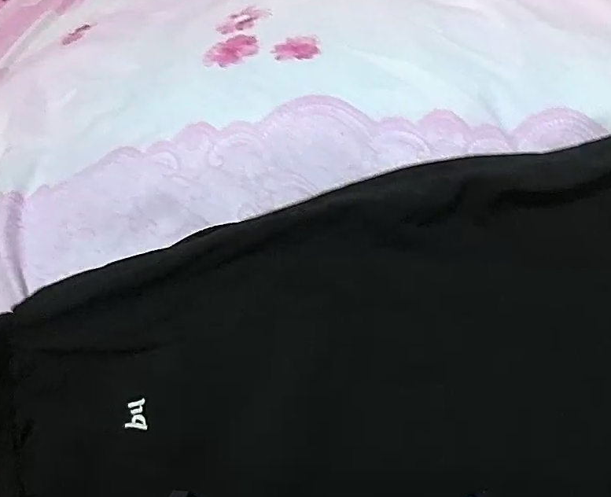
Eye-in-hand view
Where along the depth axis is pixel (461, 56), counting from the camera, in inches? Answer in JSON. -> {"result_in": 12}
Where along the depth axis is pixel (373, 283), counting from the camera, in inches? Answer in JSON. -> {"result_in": 8}
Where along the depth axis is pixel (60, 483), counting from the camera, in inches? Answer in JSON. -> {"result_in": 8}
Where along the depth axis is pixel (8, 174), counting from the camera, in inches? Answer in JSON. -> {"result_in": 15}
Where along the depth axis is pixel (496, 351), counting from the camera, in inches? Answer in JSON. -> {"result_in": 7}
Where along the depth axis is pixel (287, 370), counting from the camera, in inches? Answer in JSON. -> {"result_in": 8}
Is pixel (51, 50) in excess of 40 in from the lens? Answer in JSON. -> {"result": false}
